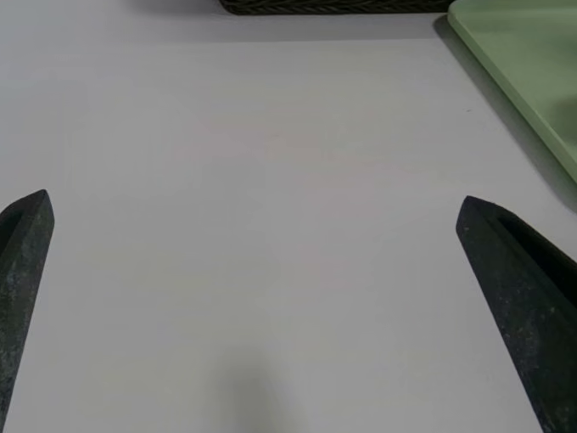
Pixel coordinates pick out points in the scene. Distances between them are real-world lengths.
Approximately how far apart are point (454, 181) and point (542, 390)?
0.699 ft

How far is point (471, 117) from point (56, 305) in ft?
0.866

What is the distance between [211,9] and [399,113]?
21.0cm

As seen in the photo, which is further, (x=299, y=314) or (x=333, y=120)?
(x=333, y=120)

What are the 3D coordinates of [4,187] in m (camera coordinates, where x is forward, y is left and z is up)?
(0.277, 0.153, 0.016)

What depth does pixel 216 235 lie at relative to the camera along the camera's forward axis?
26.1 centimetres

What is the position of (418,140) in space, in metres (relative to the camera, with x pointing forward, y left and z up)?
(0.330, -0.073, 0.044)

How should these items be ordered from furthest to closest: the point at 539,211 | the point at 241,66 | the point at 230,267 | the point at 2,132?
the point at 241,66, the point at 2,132, the point at 539,211, the point at 230,267

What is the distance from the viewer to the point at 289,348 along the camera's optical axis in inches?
8.48

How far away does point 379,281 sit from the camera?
24.5 centimetres

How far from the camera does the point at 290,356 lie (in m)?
0.213

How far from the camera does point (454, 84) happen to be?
382 mm

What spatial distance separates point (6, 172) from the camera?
28.7 centimetres

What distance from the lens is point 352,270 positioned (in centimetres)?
24.9

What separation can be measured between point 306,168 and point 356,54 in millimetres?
145

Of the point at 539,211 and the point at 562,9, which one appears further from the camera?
the point at 562,9

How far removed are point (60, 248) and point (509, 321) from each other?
0.202m

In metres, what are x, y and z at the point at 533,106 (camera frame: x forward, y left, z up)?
(0.359, -0.148, 0.067)

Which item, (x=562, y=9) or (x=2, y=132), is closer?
(x=2, y=132)

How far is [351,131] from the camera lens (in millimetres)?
334

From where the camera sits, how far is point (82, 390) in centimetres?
19.4

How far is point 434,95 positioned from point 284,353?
0.735ft

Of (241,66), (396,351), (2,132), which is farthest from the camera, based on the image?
(241,66)
